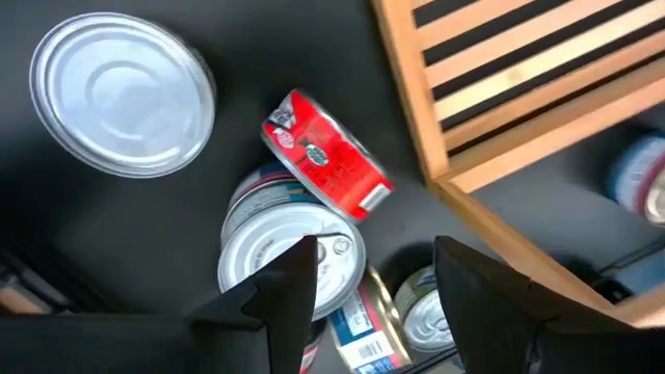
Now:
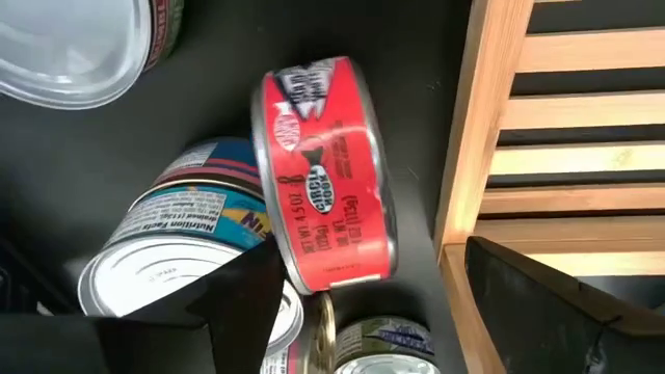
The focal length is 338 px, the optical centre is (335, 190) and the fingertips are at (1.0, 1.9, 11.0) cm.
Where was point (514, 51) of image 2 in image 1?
[415, 39]
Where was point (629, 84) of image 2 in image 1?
[492, 31]
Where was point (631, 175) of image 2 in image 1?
[530, 83]
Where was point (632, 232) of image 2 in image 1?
[551, 120]
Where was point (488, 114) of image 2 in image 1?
[419, 82]
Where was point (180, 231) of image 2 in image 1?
[272, 205]
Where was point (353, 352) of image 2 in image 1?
[413, 300]
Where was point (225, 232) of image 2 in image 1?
[298, 198]
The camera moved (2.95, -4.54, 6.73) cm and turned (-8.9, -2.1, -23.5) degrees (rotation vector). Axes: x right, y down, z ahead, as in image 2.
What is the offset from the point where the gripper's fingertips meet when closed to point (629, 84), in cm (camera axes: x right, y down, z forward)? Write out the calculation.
Match in image 1: (492, 31)
Lens distortion: small
With the camera's turn undone = (492, 31) rotated by (8.9, 2.1, 23.5) degrees = (586, 48)
Shift in x = 586 - 629 = -43 px
Pixels from centre = 586 - 335 = 251 px
Depth = (focal length * move right - pixels from centre * move ahead) / shift = (338 * 2.95 - 251 * 6.73) / (-43) = (997.1 - 1689.23) / (-43) = -692.13 / (-43) = 16.1 cm
Right of the camera ≈ 14.2 cm
Down from the camera ≈ -5.1 cm
Offset = (right, down, depth) - fingertips = (14.2, -5.1, 16.1) - (1.0, 1.9, 11.0) = (13.2, -7.0, 5.1) cm
If I closed now, would that point be between the fingertips? no
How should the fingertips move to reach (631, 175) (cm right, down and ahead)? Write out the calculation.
Match in image 1: (530, 83)
Lens distortion: small
With the camera's turn undone = (530, 83) rotated by (8.9, 2.1, 23.5) degrees = (595, 118)
Shift in y = 118 - 175 = -57 px
Pixels from centre = 118 - 190 = -72 px
Depth = (focal length * move down - pixels from centre * move ahead) / shift = (338 * (-4.54) - (-72) * 6.73) / (-57) = (-1534.52 - (-484.56)) / (-57) = -1049.96 / (-57) = 18.4 cm
Right of the camera ≈ 16.4 cm
Down from the camera ≈ -0.8 cm
Offset = (right, down, depth) - fingertips = (16.4, -0.8, 18.4) - (1.0, 1.9, 11.0) = (15.4, -2.7, 7.4) cm
If I closed now, would that point be between the fingertips? no
